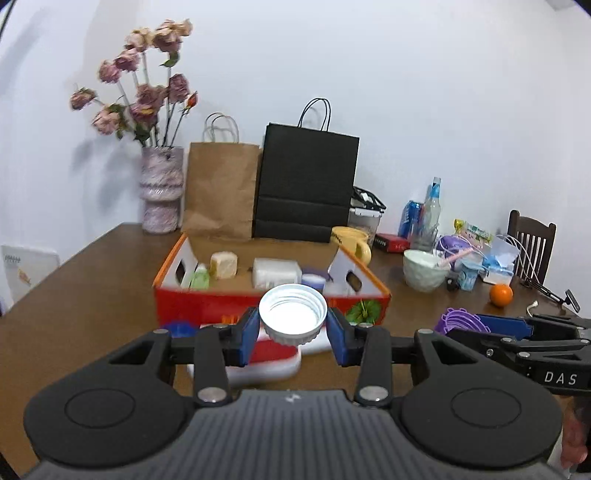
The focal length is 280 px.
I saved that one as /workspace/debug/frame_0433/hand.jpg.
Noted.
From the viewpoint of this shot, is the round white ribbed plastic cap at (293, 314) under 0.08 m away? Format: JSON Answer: {"value": false}
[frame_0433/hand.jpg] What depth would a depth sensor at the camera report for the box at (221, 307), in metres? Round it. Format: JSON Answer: {"value_m": 0.34}
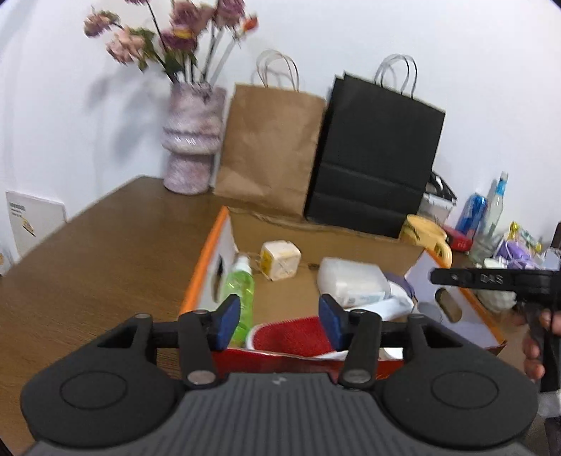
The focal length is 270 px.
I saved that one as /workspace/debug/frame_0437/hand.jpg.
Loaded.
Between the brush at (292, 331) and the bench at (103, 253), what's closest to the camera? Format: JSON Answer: {"value": "brush"}
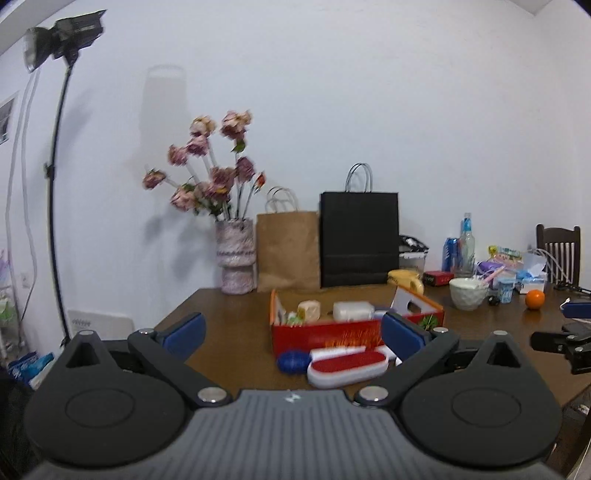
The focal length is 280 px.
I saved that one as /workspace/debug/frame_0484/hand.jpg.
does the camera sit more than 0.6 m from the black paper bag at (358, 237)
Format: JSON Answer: {"value": true}
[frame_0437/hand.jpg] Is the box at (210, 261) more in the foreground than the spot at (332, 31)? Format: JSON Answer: {"value": true}
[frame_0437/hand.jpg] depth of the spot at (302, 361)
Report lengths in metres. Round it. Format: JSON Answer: {"value_m": 0.16}
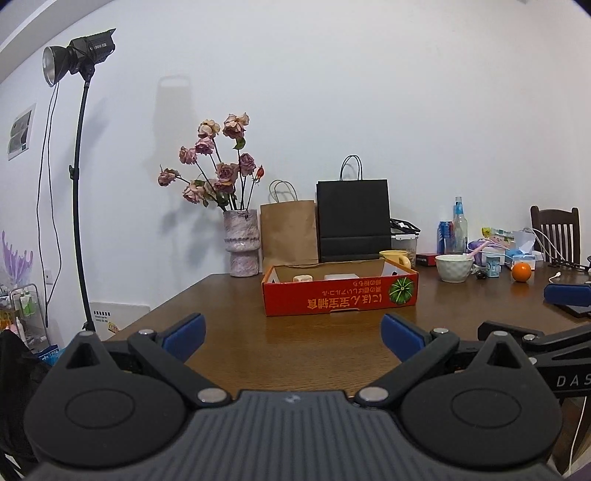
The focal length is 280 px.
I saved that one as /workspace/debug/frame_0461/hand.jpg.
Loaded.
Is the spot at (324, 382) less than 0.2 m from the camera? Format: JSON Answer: {"value": false}
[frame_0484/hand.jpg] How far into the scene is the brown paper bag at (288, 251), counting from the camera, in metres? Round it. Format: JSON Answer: {"value_m": 0.91}
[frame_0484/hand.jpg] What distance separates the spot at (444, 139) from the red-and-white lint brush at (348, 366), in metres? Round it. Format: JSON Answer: {"value_m": 0.97}
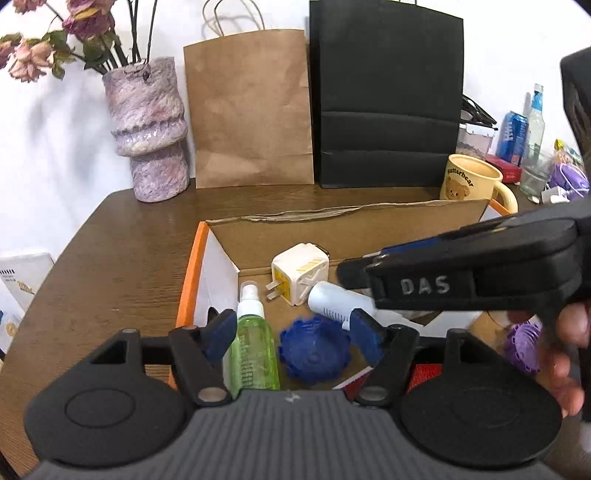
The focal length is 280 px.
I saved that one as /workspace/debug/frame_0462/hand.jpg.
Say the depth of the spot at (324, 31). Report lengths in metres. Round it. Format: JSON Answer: {"value_m": 0.31}
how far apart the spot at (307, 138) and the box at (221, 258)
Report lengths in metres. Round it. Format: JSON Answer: {"value_m": 0.27}
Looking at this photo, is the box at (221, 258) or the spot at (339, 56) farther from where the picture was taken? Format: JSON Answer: {"value": "spot at (339, 56)"}
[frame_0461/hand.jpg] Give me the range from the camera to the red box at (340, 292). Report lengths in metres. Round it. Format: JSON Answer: {"value_m": 0.55}
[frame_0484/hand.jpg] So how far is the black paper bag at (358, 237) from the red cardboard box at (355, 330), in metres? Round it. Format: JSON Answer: {"value_m": 0.46}
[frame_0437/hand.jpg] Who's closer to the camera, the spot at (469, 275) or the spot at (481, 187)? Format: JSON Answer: {"value": "spot at (469, 275)"}
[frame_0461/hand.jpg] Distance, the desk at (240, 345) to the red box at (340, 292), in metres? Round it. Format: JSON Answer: {"value_m": 0.23}
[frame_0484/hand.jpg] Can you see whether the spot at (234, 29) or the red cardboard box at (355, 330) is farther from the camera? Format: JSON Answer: {"value": "spot at (234, 29)"}
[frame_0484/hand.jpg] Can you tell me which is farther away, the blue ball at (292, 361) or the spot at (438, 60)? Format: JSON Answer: {"value": "spot at (438, 60)"}
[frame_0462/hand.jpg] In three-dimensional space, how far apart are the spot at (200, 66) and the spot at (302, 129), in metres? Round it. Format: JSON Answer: {"value_m": 0.21}
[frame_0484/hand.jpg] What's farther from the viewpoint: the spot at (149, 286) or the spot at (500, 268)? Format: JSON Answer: {"value": "spot at (149, 286)"}
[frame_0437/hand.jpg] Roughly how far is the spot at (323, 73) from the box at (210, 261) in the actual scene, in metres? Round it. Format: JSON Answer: {"value_m": 0.52}
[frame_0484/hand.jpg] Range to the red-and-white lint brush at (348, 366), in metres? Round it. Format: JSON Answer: {"value_m": 0.38}
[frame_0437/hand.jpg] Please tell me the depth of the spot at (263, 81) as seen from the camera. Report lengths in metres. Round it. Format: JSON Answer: {"value_m": 0.55}
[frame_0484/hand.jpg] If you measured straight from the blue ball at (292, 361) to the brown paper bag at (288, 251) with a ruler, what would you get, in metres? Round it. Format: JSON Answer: {"value_m": 0.53}
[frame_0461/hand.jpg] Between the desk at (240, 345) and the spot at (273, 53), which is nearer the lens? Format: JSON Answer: {"value": "desk at (240, 345)"}
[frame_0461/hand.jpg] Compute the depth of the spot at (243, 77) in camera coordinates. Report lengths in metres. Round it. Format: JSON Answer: {"value_m": 1.02}
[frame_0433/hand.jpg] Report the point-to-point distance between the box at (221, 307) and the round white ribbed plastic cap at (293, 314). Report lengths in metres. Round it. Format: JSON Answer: {"value_m": 0.21}
